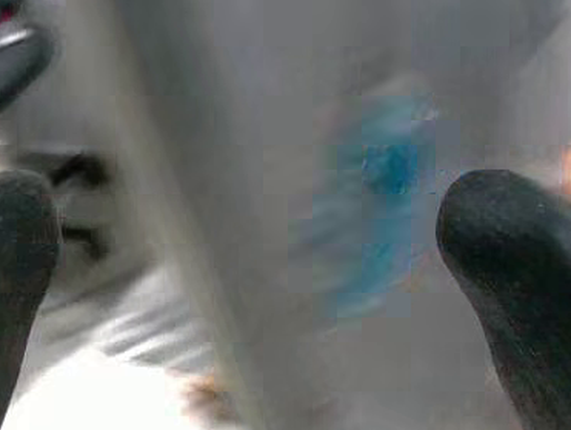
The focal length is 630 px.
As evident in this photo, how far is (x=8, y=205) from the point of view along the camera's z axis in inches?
3.16

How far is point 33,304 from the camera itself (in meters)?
0.089

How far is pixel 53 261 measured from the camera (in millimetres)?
97

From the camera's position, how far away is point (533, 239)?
8.2 centimetres

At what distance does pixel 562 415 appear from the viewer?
3.06 inches

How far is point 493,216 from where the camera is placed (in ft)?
0.295

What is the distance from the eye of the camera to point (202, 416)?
37.24 inches
